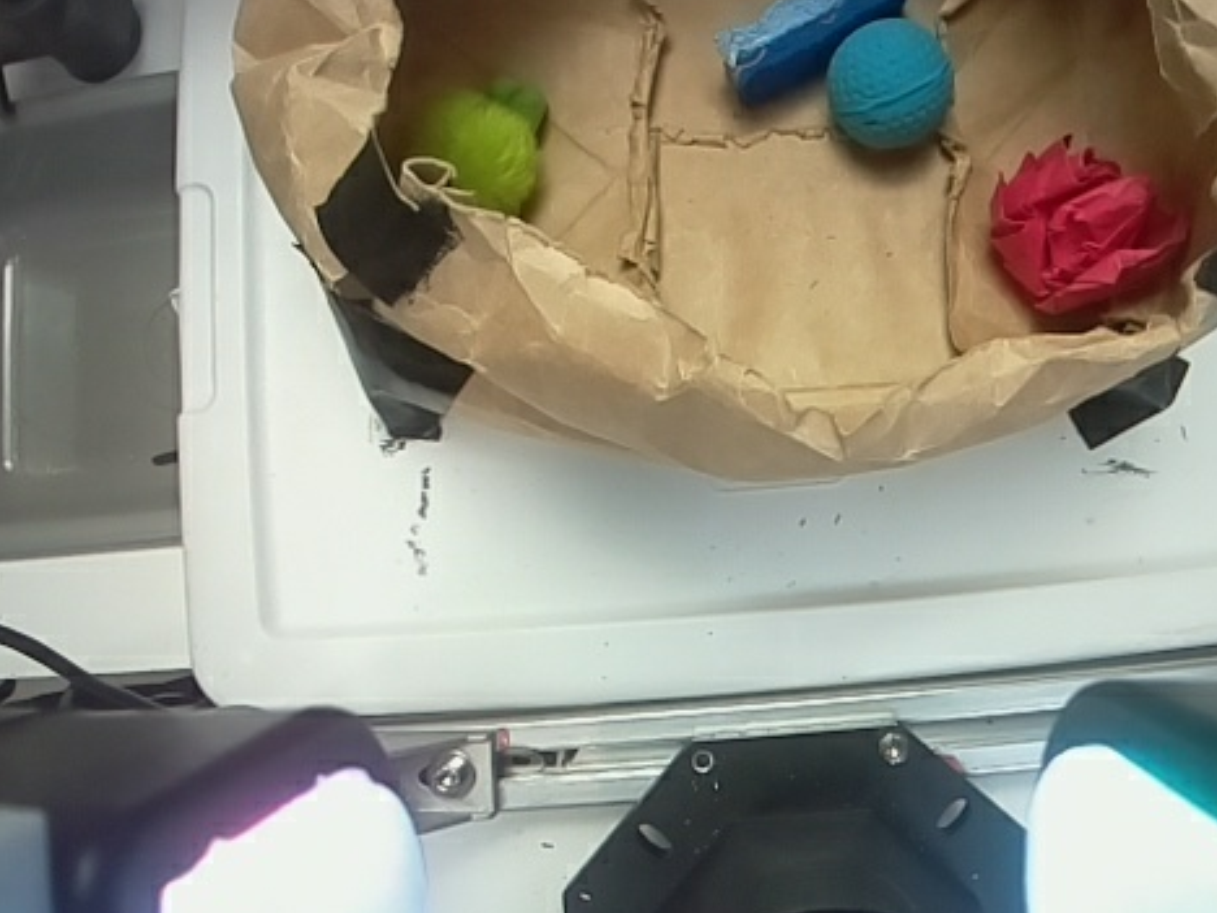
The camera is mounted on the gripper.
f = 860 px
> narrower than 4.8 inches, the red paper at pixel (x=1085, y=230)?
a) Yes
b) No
a)
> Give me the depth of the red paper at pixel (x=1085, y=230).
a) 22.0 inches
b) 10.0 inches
b)
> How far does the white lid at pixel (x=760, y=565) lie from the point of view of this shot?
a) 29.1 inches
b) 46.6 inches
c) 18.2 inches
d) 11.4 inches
d)
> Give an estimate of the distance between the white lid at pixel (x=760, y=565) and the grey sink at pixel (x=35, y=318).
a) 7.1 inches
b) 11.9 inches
b)
